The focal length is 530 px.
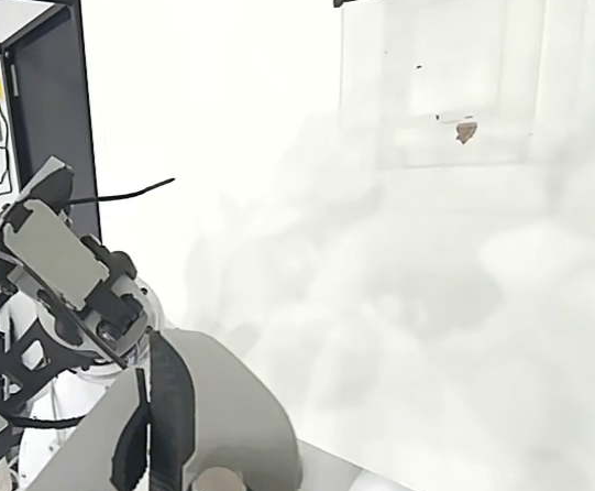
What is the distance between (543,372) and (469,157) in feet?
0.43

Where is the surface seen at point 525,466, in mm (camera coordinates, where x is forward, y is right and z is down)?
(344, 138, 136)

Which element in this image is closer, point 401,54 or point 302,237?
point 401,54

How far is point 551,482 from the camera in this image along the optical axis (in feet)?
1.10

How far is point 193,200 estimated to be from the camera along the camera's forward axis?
504 mm

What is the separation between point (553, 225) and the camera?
326 millimetres

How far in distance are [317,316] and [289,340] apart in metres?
0.04

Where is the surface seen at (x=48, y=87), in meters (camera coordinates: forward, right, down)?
(1.015, -0.487, -0.313)

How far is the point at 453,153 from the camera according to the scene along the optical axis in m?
0.35

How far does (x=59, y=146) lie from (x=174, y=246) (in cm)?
62.1

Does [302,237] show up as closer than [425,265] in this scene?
No

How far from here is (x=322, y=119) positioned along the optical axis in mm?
408

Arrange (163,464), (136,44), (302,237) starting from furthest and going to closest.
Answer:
(136,44) > (302,237) > (163,464)

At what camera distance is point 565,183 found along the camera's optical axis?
32.1cm

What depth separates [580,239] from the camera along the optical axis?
318 millimetres

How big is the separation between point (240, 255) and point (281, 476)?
0.39m

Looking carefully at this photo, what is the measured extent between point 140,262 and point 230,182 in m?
0.17

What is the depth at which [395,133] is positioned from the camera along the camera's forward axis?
376mm

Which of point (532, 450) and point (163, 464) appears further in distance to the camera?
point (532, 450)

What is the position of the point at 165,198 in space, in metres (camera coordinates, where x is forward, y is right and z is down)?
(0.528, -0.133, -0.045)

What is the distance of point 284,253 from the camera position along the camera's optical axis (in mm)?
445

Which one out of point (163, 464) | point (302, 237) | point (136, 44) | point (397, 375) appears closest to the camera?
point (163, 464)

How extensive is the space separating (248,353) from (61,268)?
22.0 centimetres
